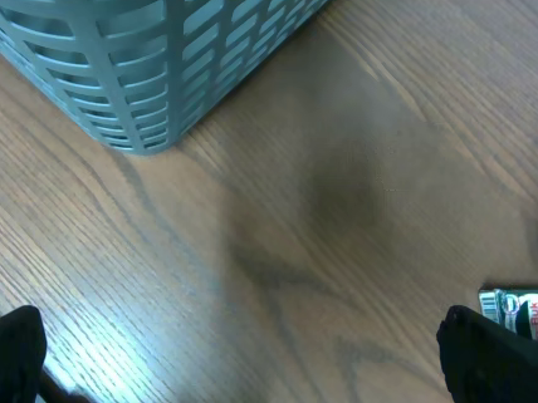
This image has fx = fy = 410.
Could you estimate how far the teal packet is from the camera, in metres? Use a full sentence. Answer: From the viewpoint of this photo, the teal packet is 0.328 meters away.
Relative to the gripper, how far over to the left or right is the teal packet, in metres? Use a full sentence. Answer: The lateral move that lines the hand up with the teal packet is 0.236 meters right.
